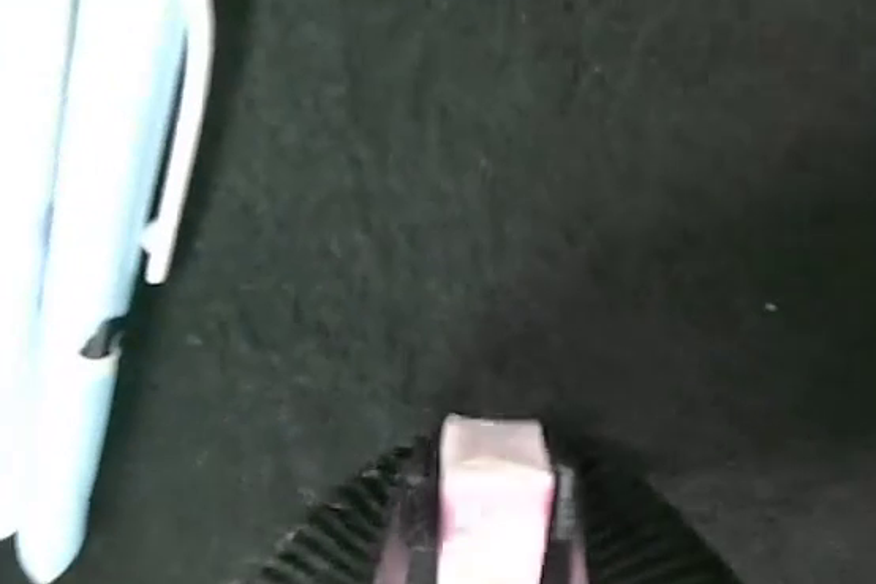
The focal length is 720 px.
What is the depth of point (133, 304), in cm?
11.6
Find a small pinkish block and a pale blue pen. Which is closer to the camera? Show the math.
Small pinkish block: pixel (497, 478), depth ≈ 11.5 cm
Pale blue pen: pixel (138, 43), depth ≈ 8.8 cm
Comparison: 8.8 < 11.5
Closer to the camera: pale blue pen
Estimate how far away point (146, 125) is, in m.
0.10
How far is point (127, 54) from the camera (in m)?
0.09
